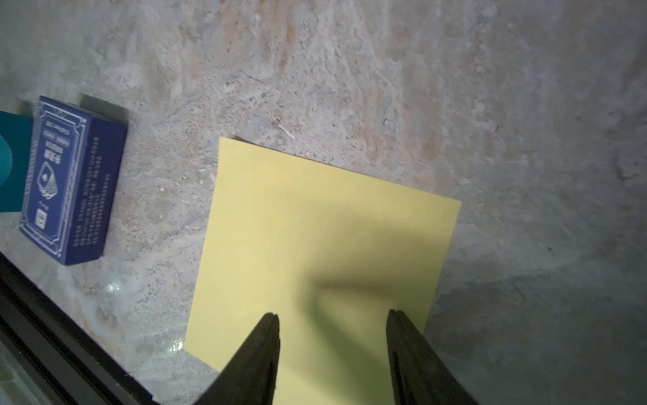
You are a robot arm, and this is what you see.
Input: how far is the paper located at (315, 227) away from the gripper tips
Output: 4.1 centimetres
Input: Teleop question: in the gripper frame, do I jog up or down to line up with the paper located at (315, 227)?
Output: up
